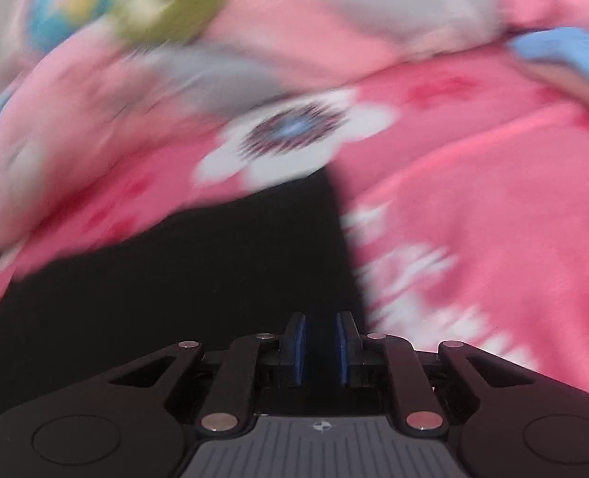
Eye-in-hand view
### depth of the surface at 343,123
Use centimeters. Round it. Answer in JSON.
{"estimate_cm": 40}

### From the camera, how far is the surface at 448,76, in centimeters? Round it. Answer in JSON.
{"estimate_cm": 42}

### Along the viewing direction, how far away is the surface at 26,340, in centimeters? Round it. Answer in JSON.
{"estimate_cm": 28}

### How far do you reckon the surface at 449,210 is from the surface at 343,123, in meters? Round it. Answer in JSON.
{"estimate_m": 0.20}

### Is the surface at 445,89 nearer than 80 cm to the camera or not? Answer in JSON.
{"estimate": true}

